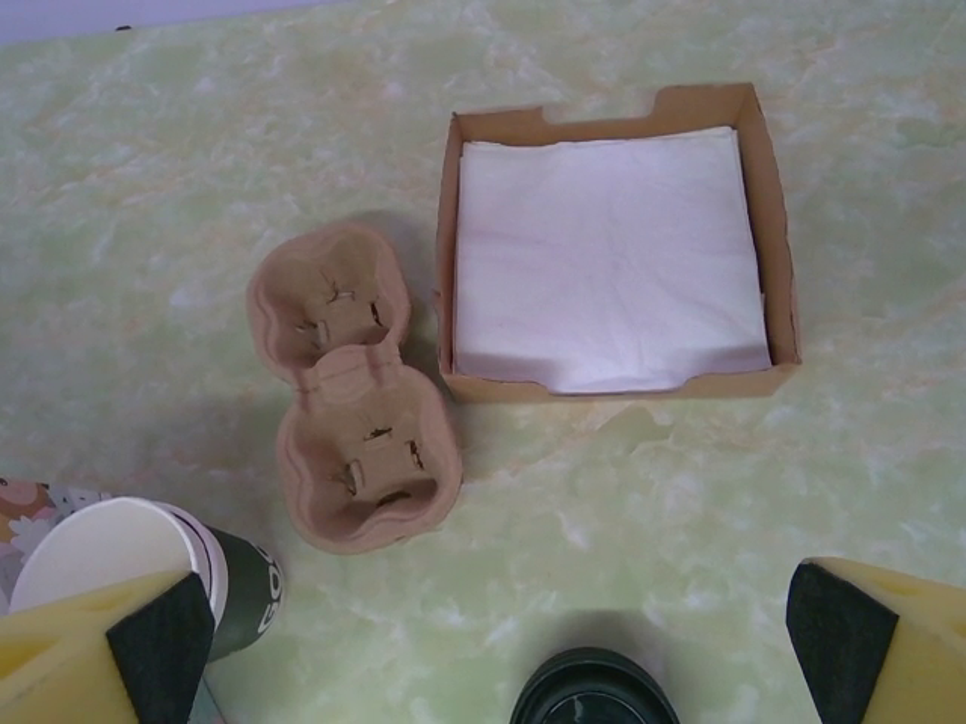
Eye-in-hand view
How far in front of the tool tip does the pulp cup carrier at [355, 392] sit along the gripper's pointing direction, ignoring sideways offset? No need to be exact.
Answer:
approximately 25 centimeters
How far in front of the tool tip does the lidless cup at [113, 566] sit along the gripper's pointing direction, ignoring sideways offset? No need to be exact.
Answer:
approximately 15 centimeters
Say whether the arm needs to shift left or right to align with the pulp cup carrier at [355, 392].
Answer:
left
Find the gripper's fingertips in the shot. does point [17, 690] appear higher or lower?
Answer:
lower
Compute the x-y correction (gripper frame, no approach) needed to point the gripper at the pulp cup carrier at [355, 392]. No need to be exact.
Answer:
left 8 centimeters / down 10 centimeters
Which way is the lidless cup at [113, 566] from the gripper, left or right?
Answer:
left
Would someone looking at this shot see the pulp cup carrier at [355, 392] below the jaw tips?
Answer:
no
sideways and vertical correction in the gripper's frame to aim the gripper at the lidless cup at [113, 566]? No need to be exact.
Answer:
left 18 centimeters / down 14 centimeters
